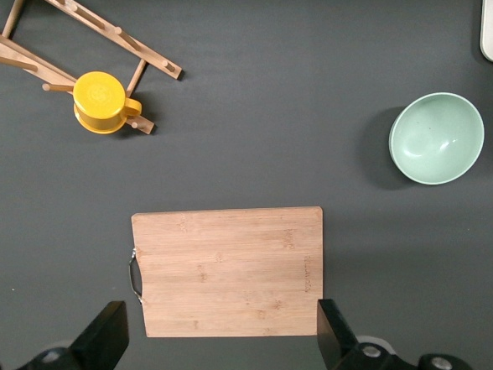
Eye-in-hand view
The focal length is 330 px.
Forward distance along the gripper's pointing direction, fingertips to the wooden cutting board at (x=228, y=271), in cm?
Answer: That'd be 40.7 cm.
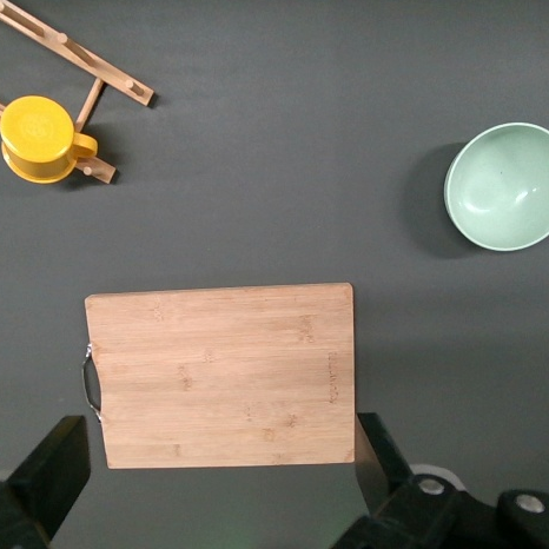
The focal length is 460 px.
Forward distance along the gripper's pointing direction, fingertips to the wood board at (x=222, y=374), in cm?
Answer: That'd be 40.8 cm.
